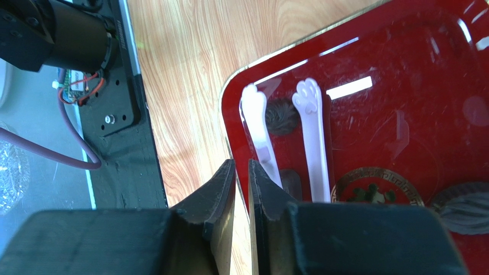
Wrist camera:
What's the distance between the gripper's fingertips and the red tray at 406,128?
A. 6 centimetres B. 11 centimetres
B
